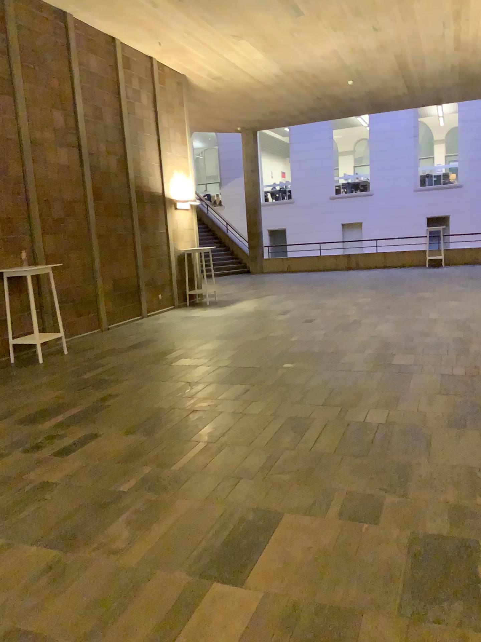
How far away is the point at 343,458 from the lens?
3273mm

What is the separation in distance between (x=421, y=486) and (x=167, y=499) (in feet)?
4.50

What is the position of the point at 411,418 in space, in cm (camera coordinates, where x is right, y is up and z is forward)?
(123, -75, 383)

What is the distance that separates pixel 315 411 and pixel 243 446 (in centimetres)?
82

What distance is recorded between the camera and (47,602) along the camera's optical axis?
84.4 inches

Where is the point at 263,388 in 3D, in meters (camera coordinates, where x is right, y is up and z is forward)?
(0.21, -0.67, 4.79)

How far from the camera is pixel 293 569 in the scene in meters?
2.24

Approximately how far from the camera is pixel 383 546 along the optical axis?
236 centimetres

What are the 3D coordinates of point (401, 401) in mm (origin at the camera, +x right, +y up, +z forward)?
(1275, -689, 4207)

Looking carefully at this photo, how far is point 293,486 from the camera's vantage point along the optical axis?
2963mm

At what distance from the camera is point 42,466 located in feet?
11.3

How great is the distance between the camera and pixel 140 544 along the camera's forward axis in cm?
250

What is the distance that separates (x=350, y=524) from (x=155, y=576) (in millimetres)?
944

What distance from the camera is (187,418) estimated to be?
416 cm

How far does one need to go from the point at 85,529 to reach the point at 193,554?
0.62m

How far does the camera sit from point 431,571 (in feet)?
7.15
